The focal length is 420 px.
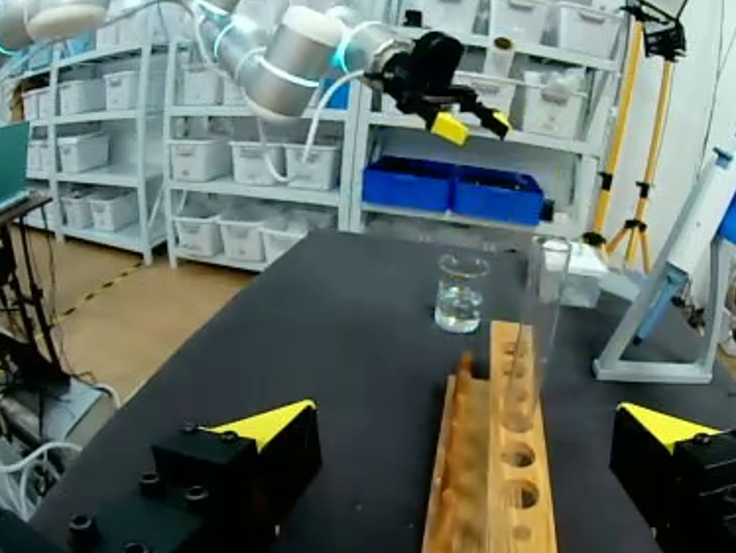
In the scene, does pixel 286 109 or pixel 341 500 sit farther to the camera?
pixel 286 109

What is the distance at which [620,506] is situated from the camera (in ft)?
0.813

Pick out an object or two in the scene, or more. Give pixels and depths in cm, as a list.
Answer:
- rack (496, 471): 20.7 cm

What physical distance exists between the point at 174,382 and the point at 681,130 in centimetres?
268.8

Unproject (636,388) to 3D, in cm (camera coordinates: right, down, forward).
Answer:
(29.7, 13.3, 38.7)

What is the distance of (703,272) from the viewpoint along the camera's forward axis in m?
2.108

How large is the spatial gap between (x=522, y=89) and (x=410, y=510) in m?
1.803

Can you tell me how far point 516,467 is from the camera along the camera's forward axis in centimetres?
21.6

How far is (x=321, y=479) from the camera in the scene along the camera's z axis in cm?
30.0

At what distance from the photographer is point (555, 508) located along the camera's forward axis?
0.260 metres

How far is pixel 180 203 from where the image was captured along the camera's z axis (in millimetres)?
2457

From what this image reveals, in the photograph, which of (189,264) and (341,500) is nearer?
(341,500)

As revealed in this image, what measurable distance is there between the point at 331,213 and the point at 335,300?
1.873m

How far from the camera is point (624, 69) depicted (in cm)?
140.6

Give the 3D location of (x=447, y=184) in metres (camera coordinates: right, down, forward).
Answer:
(0.352, -0.419, 1.821)

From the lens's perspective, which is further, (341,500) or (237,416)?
(237,416)

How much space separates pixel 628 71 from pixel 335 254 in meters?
1.570

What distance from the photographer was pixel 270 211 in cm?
240.1
